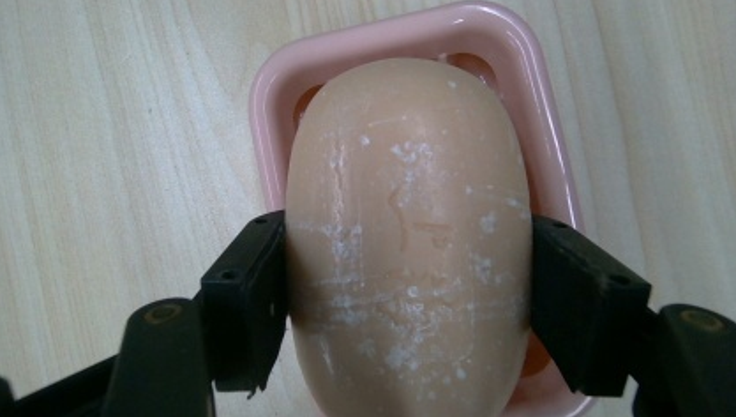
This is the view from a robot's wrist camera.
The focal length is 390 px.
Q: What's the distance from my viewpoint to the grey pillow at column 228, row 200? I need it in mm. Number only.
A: no grey pillow visible
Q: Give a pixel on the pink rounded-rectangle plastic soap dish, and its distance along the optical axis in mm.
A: column 274, row 103, 109 millimeters
